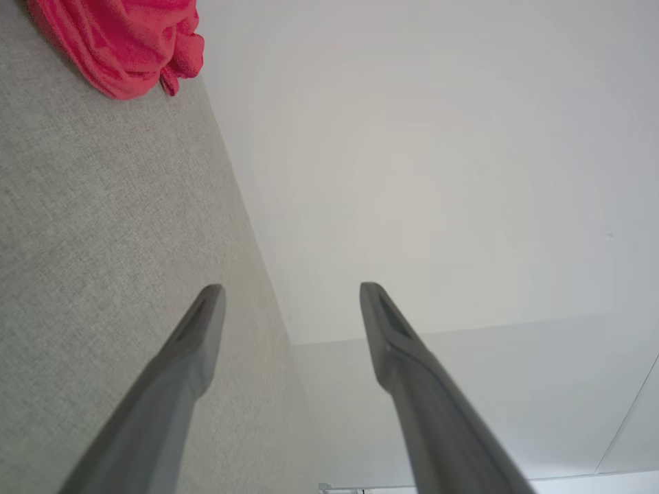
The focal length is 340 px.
Query: How far apart are the spot at (495, 200) and the spot at (108, 185) in real space, point to point (millimetres)?
Result: 637
Query: What's the depth of the spot at (241, 355) in this frame (millimetres)?
Result: 317
Query: Is the spot at (281, 195) nearer the camera than the spot at (59, 404) is? Answer yes or no.
Result: no
